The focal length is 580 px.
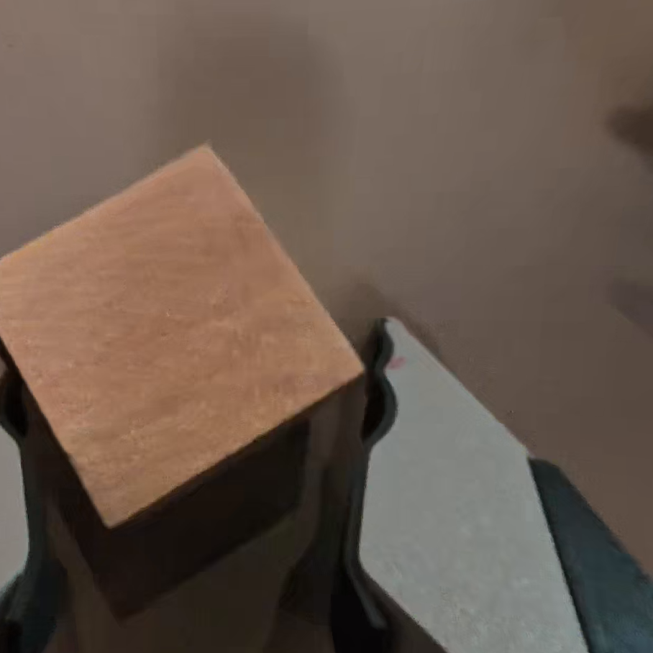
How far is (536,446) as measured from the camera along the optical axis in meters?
0.159

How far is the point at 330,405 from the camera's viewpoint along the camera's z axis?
0.150m

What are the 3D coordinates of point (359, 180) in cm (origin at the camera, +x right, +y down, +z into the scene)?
(0.6, -4.0, 17.1)

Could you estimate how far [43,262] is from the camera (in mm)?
94

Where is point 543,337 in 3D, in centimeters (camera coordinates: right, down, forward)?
(5.3, 0.4, 16.8)

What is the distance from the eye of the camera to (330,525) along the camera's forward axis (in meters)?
0.141

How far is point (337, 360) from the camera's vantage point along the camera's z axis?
10.1 cm

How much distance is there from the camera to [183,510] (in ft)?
0.439

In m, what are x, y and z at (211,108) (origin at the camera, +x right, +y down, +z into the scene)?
(-0.035, -0.063, 0.169)

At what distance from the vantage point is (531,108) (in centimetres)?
18.9

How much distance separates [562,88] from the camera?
193 millimetres

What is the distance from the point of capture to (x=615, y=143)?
191 millimetres

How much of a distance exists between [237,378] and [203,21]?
13.0cm
